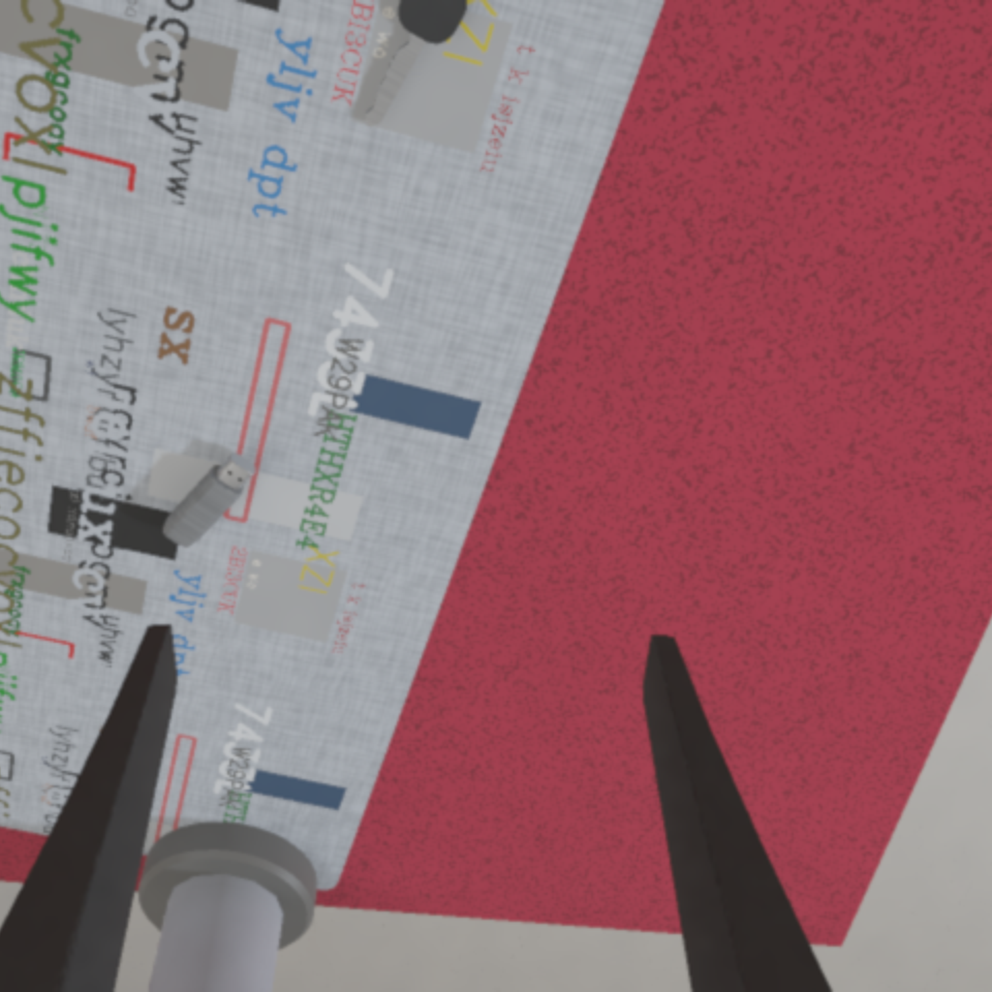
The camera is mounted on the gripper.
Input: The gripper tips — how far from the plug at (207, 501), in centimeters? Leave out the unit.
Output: 33.8
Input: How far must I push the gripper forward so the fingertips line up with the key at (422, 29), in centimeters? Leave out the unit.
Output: 27.6
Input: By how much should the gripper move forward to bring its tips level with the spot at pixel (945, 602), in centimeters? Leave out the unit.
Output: 28.3
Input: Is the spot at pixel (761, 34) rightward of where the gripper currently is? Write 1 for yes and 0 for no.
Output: 1
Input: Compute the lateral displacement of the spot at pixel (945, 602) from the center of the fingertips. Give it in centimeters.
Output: right 21.6
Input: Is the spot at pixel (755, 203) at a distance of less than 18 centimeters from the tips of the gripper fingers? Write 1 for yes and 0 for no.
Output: 0
